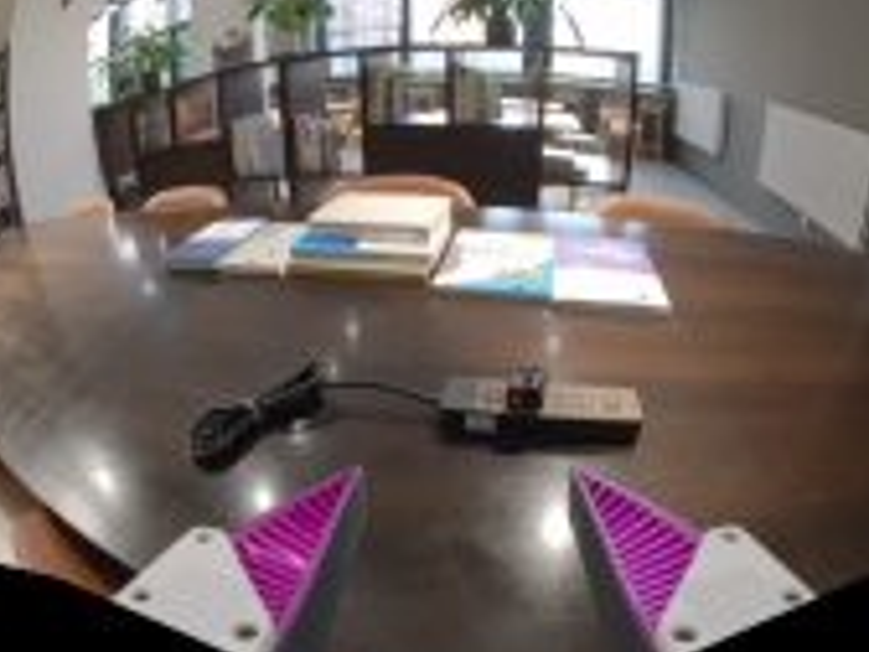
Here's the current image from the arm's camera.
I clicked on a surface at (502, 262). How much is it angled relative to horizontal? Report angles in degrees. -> 1
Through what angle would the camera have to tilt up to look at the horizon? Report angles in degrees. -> 33
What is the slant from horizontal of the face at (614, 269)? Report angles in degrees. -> 1
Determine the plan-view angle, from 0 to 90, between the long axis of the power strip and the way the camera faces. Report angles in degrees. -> 79
